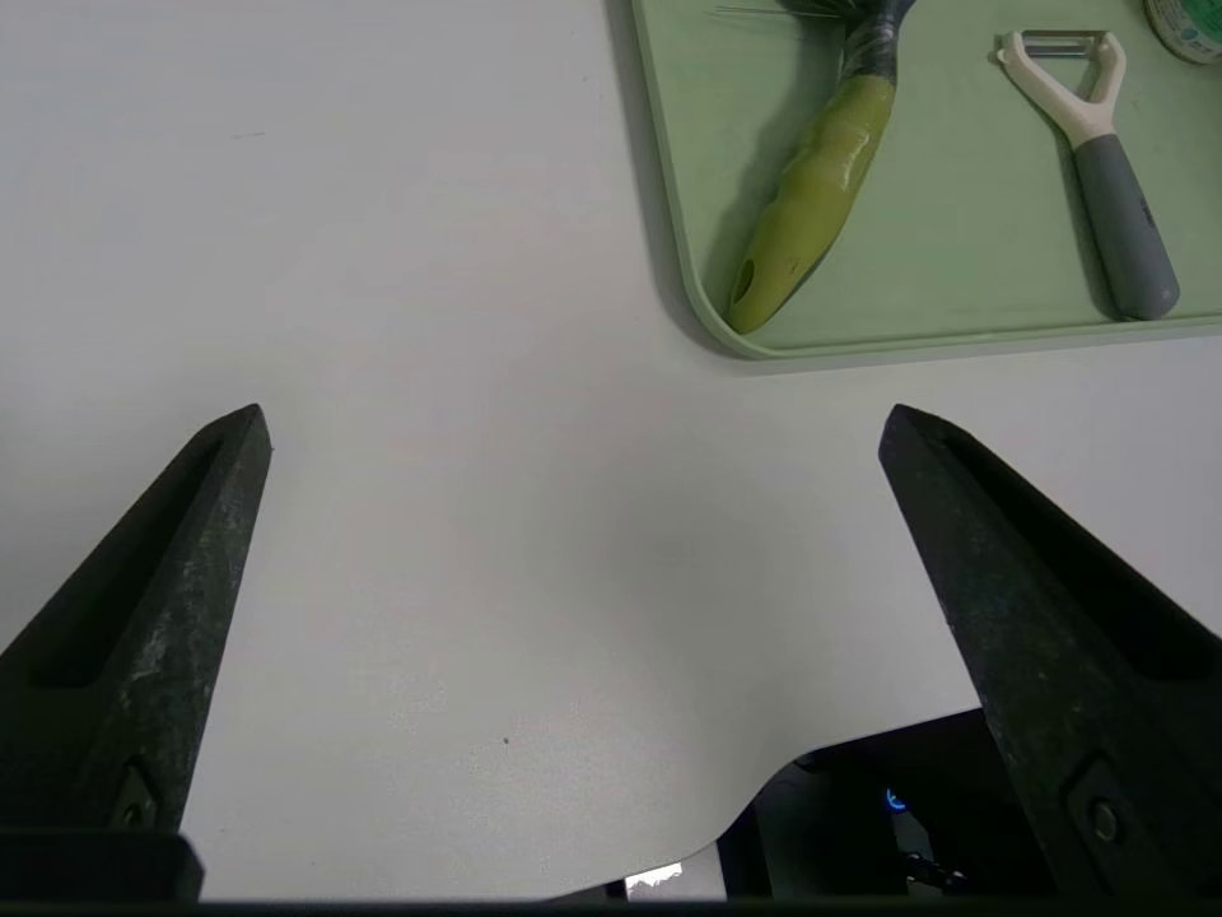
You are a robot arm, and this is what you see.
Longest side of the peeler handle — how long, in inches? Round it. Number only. 3
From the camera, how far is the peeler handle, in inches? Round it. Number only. 14
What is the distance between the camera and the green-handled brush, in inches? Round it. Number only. 12
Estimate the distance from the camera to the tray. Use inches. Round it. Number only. 14
